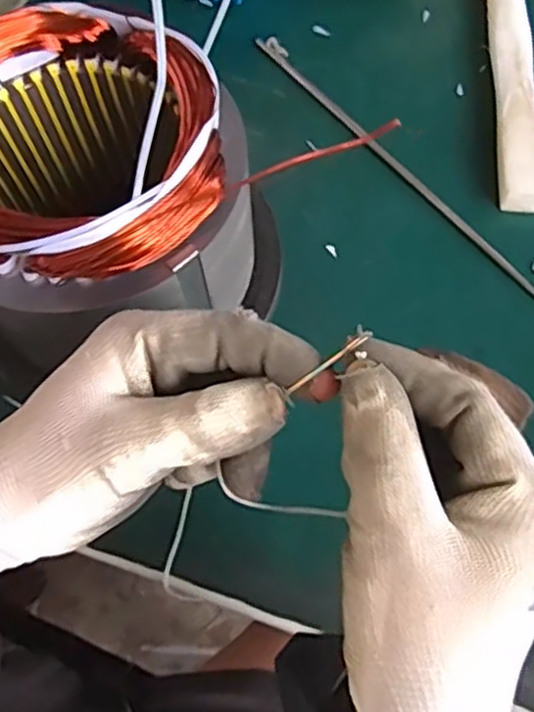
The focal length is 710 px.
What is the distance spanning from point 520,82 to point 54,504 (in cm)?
43.3

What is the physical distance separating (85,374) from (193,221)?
85 millimetres

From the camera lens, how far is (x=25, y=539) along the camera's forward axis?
10.59 inches

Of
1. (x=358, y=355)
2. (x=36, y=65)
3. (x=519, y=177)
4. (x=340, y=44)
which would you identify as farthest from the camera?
(x=340, y=44)

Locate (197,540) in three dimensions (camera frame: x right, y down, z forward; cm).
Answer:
(-3.6, 9.7, 40.3)

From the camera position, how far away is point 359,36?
1.767 feet

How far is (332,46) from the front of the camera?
0.535 metres

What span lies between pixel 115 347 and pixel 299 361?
6.7 centimetres

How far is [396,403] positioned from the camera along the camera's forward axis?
0.229 meters

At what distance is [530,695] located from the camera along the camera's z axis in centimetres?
38.4

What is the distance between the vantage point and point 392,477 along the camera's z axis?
0.711ft

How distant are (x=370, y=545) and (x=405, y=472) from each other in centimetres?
2.3

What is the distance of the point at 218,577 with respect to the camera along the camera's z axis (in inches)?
15.99

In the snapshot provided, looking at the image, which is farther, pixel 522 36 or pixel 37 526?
pixel 522 36

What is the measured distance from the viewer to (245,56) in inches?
20.68

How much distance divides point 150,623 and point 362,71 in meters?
0.860

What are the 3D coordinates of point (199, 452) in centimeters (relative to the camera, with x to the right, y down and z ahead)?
(-2.2, 3.1, 24.8)

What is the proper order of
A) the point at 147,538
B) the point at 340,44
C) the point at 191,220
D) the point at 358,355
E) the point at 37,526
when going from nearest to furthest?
1. the point at 358,355
2. the point at 37,526
3. the point at 191,220
4. the point at 147,538
5. the point at 340,44

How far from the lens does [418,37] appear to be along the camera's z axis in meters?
0.539

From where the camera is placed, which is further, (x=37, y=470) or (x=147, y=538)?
(x=147, y=538)

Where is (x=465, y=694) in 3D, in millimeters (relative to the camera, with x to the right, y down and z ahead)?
(57, 95, 214)

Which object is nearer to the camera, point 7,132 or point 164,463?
point 164,463

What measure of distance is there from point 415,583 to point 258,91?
1.339 feet
